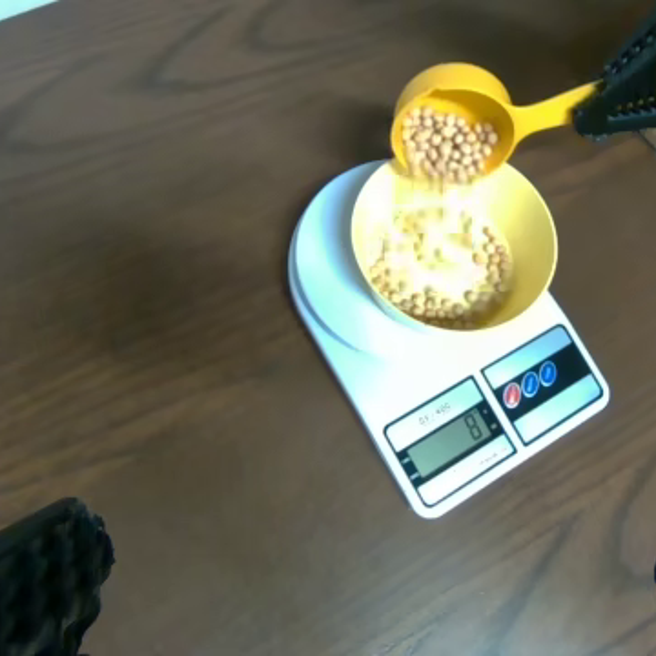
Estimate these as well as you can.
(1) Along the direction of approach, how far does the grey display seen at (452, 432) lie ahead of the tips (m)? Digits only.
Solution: 0.228
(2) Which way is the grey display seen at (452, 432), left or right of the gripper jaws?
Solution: right
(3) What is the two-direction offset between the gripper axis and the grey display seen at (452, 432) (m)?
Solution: right by 0.040 / down by 0.145
